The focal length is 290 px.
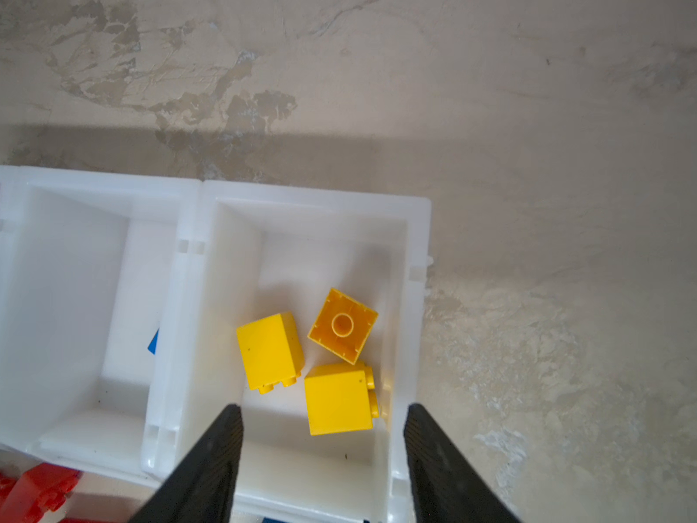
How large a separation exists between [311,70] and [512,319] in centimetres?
23.8

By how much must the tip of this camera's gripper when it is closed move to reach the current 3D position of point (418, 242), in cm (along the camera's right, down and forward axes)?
(4.2, -5.7, 4.9)

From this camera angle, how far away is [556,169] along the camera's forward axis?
0.223 meters

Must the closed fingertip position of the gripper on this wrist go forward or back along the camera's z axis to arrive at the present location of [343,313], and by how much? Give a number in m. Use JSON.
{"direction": "forward", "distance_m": 0.085}

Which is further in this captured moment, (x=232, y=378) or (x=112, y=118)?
(x=112, y=118)

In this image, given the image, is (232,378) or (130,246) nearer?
(232,378)

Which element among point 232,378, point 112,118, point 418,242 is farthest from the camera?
point 112,118

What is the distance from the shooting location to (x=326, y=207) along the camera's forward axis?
0.148 m

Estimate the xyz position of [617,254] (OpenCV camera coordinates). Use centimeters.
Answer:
(18.1, -0.5, 21.5)

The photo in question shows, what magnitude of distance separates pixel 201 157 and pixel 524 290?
26.8 centimetres

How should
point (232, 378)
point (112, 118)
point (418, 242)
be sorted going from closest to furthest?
point (418, 242), point (232, 378), point (112, 118)

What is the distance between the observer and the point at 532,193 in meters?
0.222

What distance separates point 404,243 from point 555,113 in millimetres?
174

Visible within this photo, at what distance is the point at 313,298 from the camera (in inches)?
8.63

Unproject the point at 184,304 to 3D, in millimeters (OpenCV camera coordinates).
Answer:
(-87, 21, 148)

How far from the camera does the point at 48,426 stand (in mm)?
185

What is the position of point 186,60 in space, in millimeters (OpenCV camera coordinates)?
(-147, -170, 252)

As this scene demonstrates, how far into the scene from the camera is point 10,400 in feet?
0.535

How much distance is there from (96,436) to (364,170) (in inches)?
10.22

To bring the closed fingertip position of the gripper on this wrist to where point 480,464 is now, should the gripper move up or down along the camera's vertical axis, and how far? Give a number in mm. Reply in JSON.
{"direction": "down", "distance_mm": 77}

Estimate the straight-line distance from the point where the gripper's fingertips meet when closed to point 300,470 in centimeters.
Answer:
12.8

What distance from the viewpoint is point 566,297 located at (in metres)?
0.214

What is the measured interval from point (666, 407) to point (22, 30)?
0.616m

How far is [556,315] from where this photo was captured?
21.3 cm

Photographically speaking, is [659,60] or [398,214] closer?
[398,214]

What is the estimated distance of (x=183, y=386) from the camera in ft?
0.474

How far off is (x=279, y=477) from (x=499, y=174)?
0.244 m
